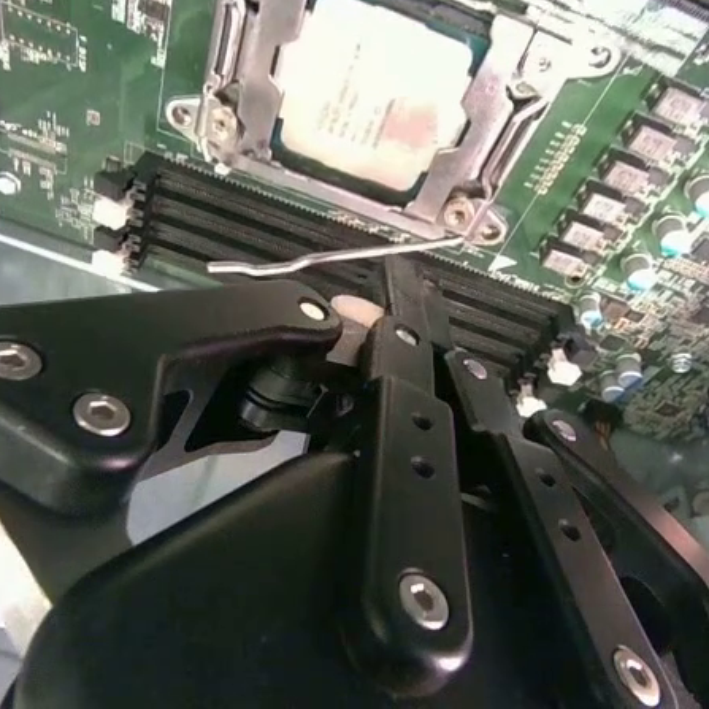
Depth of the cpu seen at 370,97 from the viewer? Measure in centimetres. I'd say 15.8 centimetres.
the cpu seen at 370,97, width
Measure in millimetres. Probably around 47 millimetres.
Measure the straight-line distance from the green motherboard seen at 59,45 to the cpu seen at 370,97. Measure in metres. 0.087 metres
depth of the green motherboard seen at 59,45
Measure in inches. The depth is 6.6 inches.
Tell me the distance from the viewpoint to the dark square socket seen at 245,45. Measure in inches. About 6.1 inches from the camera.
